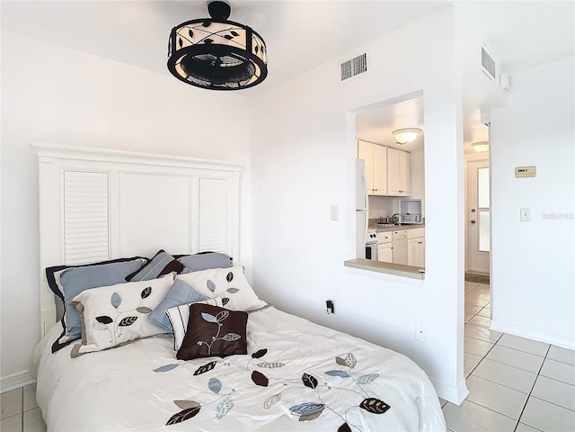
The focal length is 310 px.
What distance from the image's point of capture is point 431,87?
2029 millimetres

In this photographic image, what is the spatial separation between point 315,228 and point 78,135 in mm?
2073

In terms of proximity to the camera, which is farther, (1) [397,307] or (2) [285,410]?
(1) [397,307]

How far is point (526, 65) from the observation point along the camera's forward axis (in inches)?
110

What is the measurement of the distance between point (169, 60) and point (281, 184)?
1.66m

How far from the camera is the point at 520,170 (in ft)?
9.85

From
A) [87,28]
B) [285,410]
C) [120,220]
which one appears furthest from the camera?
[120,220]

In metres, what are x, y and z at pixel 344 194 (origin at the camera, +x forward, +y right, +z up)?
(2.56, 0.47, 0.17)

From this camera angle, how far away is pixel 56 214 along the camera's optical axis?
2.26 metres

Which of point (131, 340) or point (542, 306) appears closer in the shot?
point (131, 340)

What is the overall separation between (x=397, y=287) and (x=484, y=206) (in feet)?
14.1

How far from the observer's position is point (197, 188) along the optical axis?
300cm

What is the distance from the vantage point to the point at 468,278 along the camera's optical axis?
207 inches

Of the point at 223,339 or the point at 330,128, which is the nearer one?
the point at 223,339

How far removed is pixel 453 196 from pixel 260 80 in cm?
137

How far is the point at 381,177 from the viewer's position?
16.4 feet

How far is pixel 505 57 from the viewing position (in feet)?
8.55

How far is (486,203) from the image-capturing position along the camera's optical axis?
216 inches

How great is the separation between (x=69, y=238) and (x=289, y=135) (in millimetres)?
2026

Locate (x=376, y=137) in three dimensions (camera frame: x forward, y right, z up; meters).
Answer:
(4.57, 1.31, 1.15)

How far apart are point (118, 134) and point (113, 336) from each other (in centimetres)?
168

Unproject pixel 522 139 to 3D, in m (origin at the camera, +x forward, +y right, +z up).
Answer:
(2.99, 2.25, 0.74)

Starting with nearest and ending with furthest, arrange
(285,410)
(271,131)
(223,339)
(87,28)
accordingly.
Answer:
(285,410), (223,339), (87,28), (271,131)
